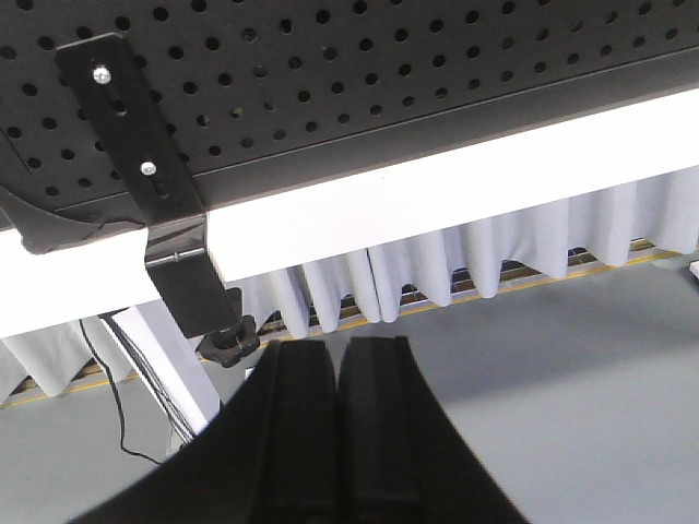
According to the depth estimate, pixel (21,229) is 28 cm from the camera.
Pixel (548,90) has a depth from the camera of 28 cm.
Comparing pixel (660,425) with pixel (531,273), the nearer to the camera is pixel (660,425).
